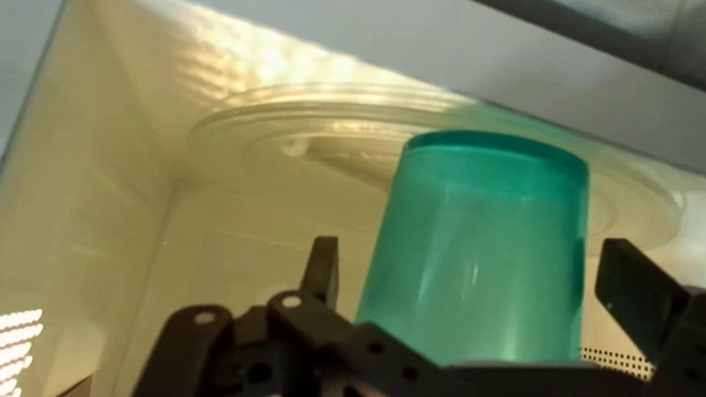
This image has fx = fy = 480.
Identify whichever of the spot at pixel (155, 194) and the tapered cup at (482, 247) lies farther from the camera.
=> I think the spot at pixel (155, 194).
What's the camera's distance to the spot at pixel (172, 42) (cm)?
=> 15.0 cm.
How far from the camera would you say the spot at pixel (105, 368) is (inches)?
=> Around 11.1 in.
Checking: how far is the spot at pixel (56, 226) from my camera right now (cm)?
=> The spot at pixel (56, 226) sits about 15.0 cm away.
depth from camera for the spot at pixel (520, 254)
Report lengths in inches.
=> Somewhere near 5.8 in.
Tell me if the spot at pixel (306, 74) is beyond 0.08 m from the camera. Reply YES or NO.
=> YES
